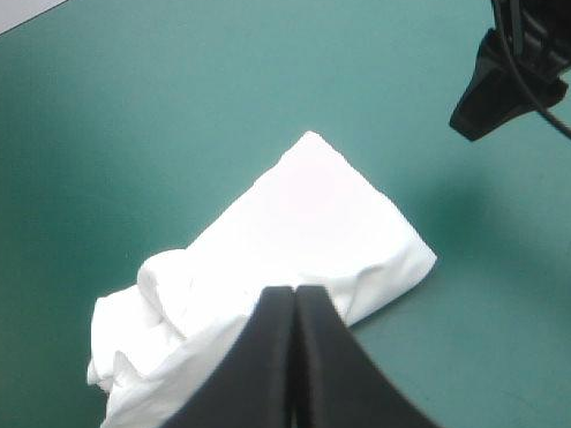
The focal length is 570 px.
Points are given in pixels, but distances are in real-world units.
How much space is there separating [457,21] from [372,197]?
8.26 inches

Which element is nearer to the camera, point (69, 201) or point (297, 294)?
point (297, 294)

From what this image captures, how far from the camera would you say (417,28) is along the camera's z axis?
551 mm

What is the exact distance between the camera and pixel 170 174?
0.515 metres

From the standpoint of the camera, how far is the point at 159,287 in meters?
0.452

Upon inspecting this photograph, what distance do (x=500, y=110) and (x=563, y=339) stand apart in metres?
0.191

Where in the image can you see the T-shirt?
(320, 204)

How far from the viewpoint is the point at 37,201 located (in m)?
0.517

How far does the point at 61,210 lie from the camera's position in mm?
511

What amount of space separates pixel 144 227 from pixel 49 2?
0.294 meters

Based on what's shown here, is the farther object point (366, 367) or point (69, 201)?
point (69, 201)

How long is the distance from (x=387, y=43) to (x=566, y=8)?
0.264m

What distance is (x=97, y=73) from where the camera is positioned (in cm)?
56.5

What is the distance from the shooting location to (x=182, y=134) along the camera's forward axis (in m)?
0.530

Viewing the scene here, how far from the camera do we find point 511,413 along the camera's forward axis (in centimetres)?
41.8

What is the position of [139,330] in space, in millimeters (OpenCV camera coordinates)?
(-111, 88, 442)

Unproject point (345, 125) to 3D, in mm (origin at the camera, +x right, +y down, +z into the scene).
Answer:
(55, -82, 518)

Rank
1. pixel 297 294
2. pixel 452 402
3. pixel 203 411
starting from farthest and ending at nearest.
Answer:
pixel 452 402
pixel 297 294
pixel 203 411
